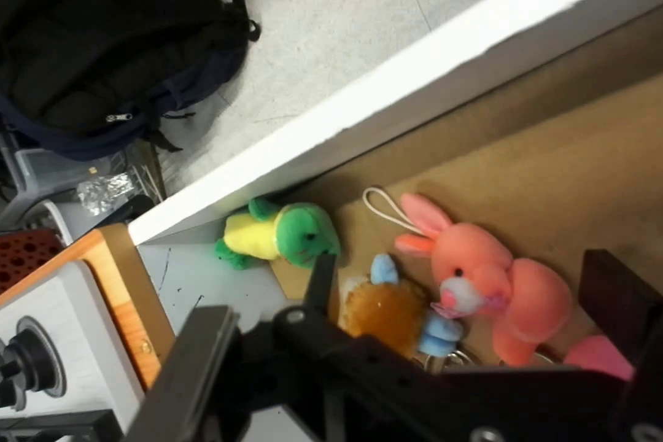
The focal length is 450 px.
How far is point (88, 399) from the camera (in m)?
0.249
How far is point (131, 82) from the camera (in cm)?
81.3
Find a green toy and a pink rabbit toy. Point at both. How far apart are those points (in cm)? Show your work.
Green toy: pixel (272, 232), depth ~ 23.8 cm
Pink rabbit toy: pixel (498, 286), depth ~ 18.5 cm
Difference across the image ~ 10.9 cm
Depth difference = 23.8 - 18.5 = 5.3 cm
Total distance = sqrt(difference across the image**2 + depth difference**2) = sqrt(10.9**2 + 5.3**2) = 12.1 cm
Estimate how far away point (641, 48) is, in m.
0.152
